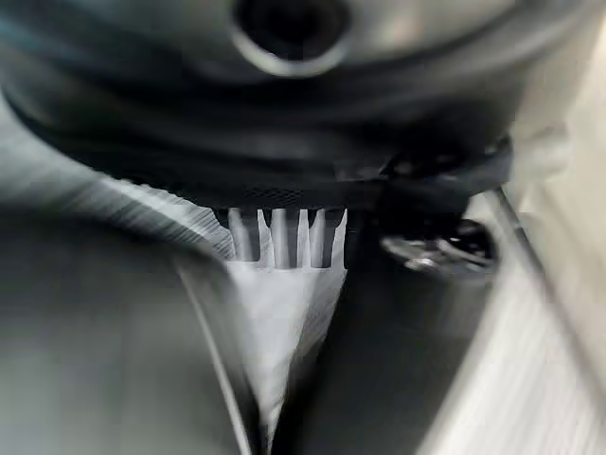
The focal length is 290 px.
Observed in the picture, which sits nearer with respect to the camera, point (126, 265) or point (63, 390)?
point (63, 390)

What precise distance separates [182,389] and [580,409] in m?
0.219

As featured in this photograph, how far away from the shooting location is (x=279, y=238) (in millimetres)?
96

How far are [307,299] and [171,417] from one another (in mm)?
57

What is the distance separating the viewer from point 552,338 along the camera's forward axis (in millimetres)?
172

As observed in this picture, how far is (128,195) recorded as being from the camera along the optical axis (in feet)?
0.312

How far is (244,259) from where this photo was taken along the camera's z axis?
10.0 cm

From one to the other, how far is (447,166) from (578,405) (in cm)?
20.6

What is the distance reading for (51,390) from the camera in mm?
64

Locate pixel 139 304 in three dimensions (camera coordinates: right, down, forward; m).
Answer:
(-0.055, 0.021, 0.090)

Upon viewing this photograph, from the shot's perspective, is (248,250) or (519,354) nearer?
(248,250)

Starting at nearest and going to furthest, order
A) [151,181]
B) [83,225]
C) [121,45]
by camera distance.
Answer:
[121,45]
[151,181]
[83,225]

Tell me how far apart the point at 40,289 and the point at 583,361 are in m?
0.257

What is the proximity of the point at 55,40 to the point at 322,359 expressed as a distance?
7.1 centimetres

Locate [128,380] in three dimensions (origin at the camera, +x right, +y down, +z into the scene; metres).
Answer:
(-0.050, 0.037, 0.076)

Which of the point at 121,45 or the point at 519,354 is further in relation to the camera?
the point at 519,354

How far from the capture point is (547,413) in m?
0.166

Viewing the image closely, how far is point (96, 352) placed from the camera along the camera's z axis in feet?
0.244

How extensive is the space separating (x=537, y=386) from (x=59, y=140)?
0.772ft

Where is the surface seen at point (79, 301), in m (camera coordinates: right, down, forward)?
(-0.065, 0.017, 0.078)

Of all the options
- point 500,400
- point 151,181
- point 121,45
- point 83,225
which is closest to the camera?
point 121,45

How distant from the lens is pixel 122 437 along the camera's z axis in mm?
67

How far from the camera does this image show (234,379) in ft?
0.281
